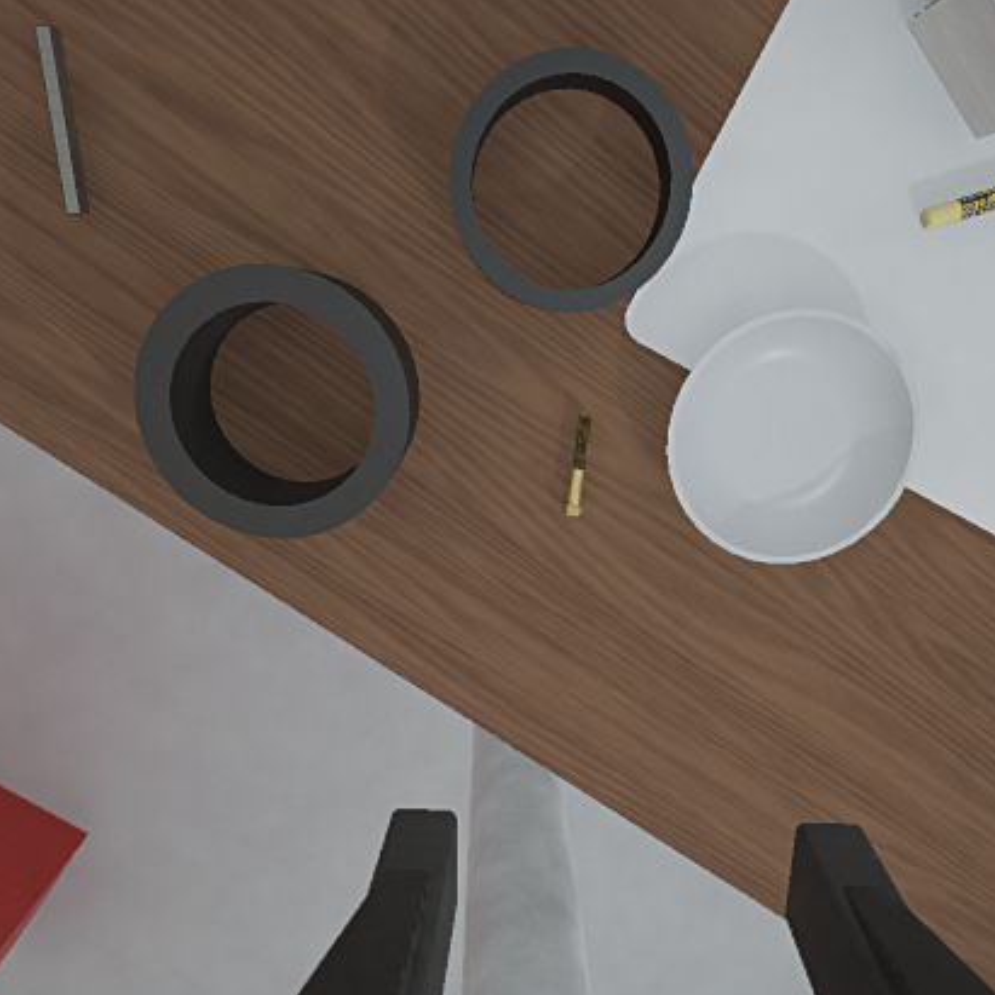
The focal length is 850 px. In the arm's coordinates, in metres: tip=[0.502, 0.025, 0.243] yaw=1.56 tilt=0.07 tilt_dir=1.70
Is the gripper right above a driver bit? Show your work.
Driver bit: pixel (61, 119)
Spot straight below the gripper: (527, 457)
Gap right in the picture: about -0.180 m
Gap up in the picture: about 0.129 m
Picture right, in the arm's axes = (cos(yaw), sin(yaw)) = (cos(1.56), sin(1.56)) = (0.011, 1.000)
Picture up, in the arm's axes = (-sin(yaw), cos(yaw)) = (-1.000, 0.011)
Move = gap right * picture right + gap up * picture up = -0.180 * (0.011, 1.000) + 0.129 * (-1.000, 0.011) = (-0.131, -0.179) m
Goal = tip + move = (0.502, 0.025) + (-0.131, -0.179) = (0.371, -0.154) m
Length of the move = sqrt((-0.131)^2 + (-0.179)^2) = 0.222 m
Lined up (within 0.02 m)? 0.222 >= 0.02, so no
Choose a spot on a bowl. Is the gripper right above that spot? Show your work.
Bowl: pixel (795, 436)
Spot straight below the gripper: (527, 457)
Gap right in the picture: about 0.116 m
Gap up in the picture: about 0.010 m
Picture right, in the arm's axes = (cos(yaw), sin(yaw)) = (cos(1.56), sin(1.56)) = (0.011, 1.000)
Picture up, in the arm's axes = (-sin(yaw), cos(yaw)) = (-1.000, 0.011)
Move = gap right * picture right + gap up * picture up = 0.116 * (0.011, 1.000) + 0.010 * (-1.000, 0.011) = (-0.009, 0.116) m
Goal = tip + move = (0.502, 0.025) + (-0.009, 0.116) = (0.493, 0.141) m
Length of the move = sqrt((-0.009)^2 + 0.116^2) = 0.116 m
Lined up (within 0.02 m)? 0.116 >= 0.02, so no
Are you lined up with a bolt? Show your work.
Bolt: pixel (577, 468)
Spot straight below the gripper: (527, 457)
Gap right in the picture: about 0.021 m
Gap up in the picture: about -0.004 m
Picture right, in the arm's axes = (cos(yaw), sin(yaw)) = (cos(1.56), sin(1.56)) = (0.011, 1.000)
Picture up, in the arm's axes = (-sin(yaw), cos(yaw)) = (-1.000, 0.011)
Move = gap right * picture right + gap up * picture up = 0.021 * (0.011, 1.000) + (-0.004) * (-1.000, 0.011) = (0.004, 0.021) m
Goal = tip + move = (0.502, 0.025) + (0.004, 0.021) = (0.506, 0.046) m
Length of the move = sqrt(0.004^2 + 0.021^2) = 0.021 m
Lined up (within 0.02 m)? 0.021 >= 0.02, so no
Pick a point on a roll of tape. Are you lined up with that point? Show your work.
Roll of tape: pixel (199, 434)
Spot straight below the gripper: (527, 457)
Gap right in the picture: about -0.133 m
Gap up in the picture: about 0.013 m
Picture right, in the arm's axes = (cos(yaw), sin(yaw)) = (cos(1.56), sin(1.56)) = (0.011, 1.000)
Picture up, in the arm's axes = (-sin(yaw), cos(yaw)) = (-1.000, 0.011)
Move = gap right * picture right + gap up * picture up = -0.133 * (0.011, 1.000) + 0.013 * (-1.000, 0.011) = (-0.014, -0.133) m
Goal = tip + move = (0.502, 0.025) + (-0.014, -0.133) = (0.488, -0.108) m
Length of the move = sqrt((-0.014)^2 + (-0.133)^2) = 0.134 m
Lined up (within 0.02 m)? 0.134 >= 0.02, so no
